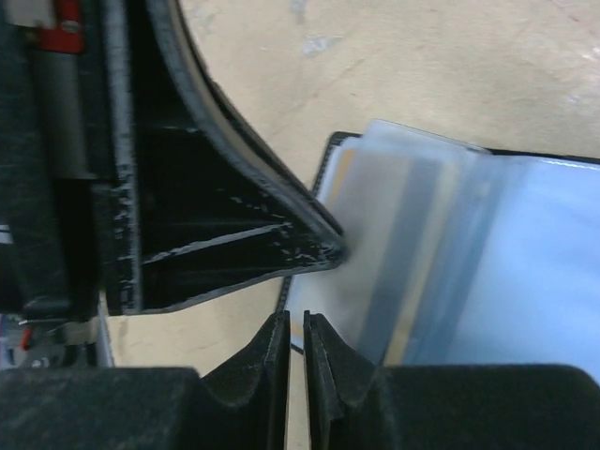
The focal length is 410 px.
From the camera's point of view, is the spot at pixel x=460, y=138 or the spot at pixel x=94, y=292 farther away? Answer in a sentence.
Ranking the spot at pixel x=94, y=292 and the spot at pixel x=460, y=138 by depth, the farther comes out as the spot at pixel x=460, y=138.
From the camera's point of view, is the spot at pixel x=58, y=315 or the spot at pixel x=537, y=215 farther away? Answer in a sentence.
Ranking the spot at pixel x=537, y=215 and the spot at pixel x=58, y=315 by depth, the farther comes out as the spot at pixel x=537, y=215.
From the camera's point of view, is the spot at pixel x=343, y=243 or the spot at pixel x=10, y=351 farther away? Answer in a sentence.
Ranking the spot at pixel x=10, y=351 and the spot at pixel x=343, y=243 by depth, the farther comes out as the spot at pixel x=10, y=351.
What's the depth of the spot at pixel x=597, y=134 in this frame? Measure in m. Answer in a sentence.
The spot at pixel x=597, y=134 is at a depth of 0.131 metres.
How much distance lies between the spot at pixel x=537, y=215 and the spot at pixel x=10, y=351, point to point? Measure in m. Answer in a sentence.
The vector from the spot at pixel x=537, y=215 to the spot at pixel x=10, y=351 has a length of 0.476 metres.
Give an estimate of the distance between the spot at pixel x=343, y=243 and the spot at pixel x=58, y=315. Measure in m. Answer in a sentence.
The distance from the spot at pixel x=343, y=243 to the spot at pixel x=58, y=315 is 0.097 metres.
